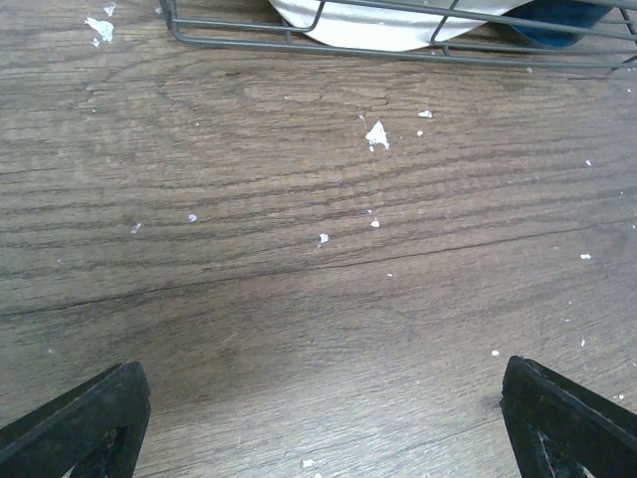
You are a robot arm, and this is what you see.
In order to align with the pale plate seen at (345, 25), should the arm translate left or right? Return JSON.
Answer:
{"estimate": "right"}
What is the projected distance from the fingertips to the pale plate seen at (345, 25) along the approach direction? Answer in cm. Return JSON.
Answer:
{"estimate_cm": 20.3}
